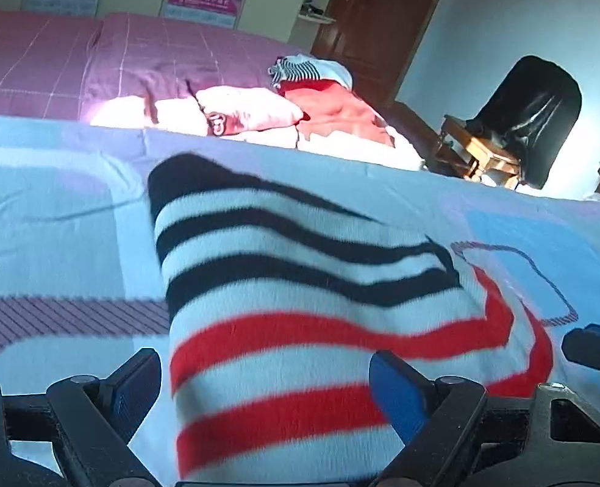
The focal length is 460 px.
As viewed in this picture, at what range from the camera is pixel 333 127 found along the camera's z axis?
1199mm

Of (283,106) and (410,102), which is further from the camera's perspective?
(410,102)

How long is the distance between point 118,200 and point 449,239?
0.857ft

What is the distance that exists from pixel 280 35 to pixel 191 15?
53.8 centimetres

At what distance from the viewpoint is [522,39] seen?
2530mm

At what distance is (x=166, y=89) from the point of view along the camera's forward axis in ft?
3.430

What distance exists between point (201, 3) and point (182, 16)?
4.74 inches

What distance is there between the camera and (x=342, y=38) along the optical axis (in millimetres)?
3089

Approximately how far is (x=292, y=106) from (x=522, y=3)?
2.365 meters

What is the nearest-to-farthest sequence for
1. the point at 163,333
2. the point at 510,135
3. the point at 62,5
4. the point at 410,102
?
the point at 163,333 → the point at 62,5 → the point at 510,135 → the point at 410,102

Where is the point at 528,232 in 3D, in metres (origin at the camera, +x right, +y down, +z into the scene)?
(0.247, -0.013, 0.448)

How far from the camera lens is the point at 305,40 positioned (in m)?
2.829

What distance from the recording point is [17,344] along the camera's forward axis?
169mm

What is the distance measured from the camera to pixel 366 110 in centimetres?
133.6

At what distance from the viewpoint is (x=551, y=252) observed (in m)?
0.432

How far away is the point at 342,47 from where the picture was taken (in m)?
3.139

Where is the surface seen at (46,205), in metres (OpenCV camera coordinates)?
(-0.148, -0.023, 0.238)

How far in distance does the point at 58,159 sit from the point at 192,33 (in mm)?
1522

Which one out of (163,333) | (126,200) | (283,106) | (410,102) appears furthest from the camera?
(410,102)

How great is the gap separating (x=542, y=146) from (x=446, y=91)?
3.500 ft

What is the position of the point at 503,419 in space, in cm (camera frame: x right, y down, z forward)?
(4.3, 3.6, 8.4)

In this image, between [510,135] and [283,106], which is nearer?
[283,106]

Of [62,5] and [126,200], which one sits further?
[62,5]
